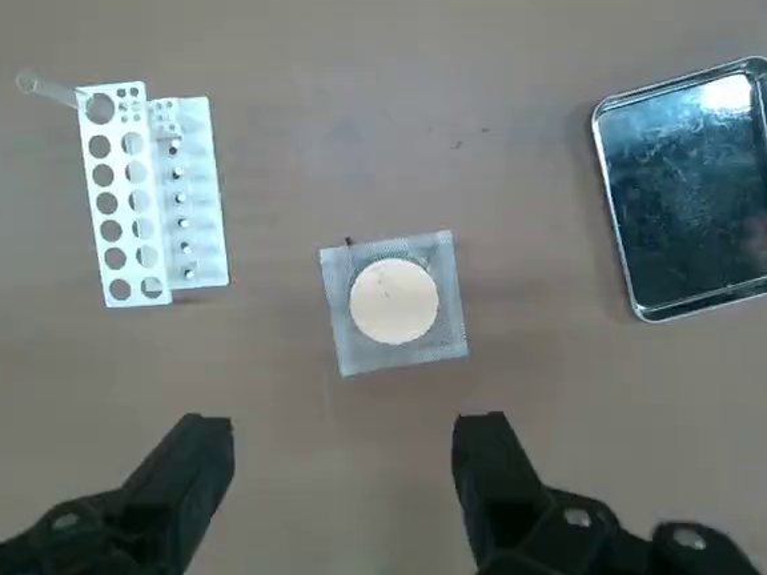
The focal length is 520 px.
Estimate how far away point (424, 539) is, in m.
0.662
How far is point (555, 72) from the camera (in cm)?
57.8
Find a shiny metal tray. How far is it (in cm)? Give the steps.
Position in the image: (693, 147)
Endpoints: (680, 78), (728, 302)
Apparent span = sqrt((728 - 680)**2 + (302 - 78)**2) = 229 px
Physical span ~ 26.5 cm
Depth = focal length * physical span / apparent span = 520 * 26.5 / 229 = 60.2 cm
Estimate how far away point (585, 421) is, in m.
0.633
